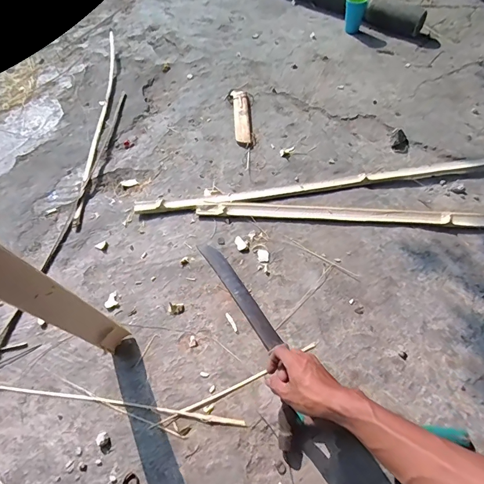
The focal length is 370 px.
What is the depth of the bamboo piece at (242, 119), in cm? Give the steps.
Edges: (239, 90), (245, 147)
Actual size: about 16.9 cm
Size in the image = sqrt((245 - 239)^2 + (147 - 90)^2) = 57 px
Depth = focal length * actual size / size in the image = 370 * 16.9 / 57 = 109.7 cm
